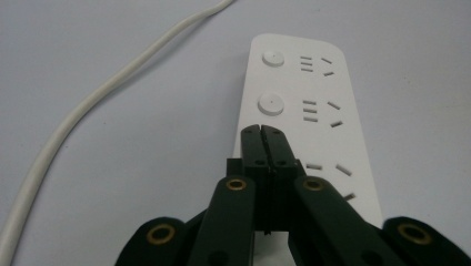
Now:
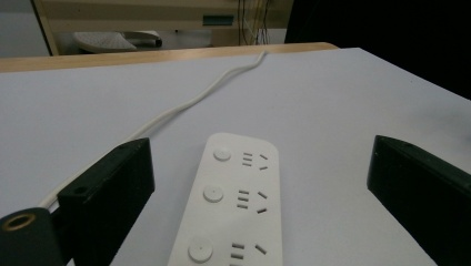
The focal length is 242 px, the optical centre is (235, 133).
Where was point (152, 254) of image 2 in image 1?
[201, 179]
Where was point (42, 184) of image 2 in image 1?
[59, 106]
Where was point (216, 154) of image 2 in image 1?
[265, 58]
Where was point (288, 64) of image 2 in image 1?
out of view
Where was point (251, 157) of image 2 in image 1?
[311, 62]
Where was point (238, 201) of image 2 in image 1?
[304, 113]
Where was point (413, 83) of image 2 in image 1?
out of view
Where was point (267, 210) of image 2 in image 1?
[342, 123]
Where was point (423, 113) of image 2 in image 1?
out of view
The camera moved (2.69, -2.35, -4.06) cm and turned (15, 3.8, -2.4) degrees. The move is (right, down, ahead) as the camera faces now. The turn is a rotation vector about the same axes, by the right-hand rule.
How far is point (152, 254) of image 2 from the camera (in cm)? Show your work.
In image 1: (201, 179)
Lens distortion: small
Corrected for the turn = (201, 179) rotated by (-15, -3.8, 2.4) degrees = (177, 249)
Shift in x = 177 - 152 = 25 px
Pixels from centre = 177 - 235 = -58 px
Depth = (focal length × move right - pixels from centre × move ahead) / shift = (242 × 2.69 - (-58) × (-4.06)) / 25 = (650.98 - 235.48) / 25 = 415.5 / 25 = 16.6 cm
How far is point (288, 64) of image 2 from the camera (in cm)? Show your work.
In image 1: out of view, so can't triangulate
Depth ≈ 47.6 cm
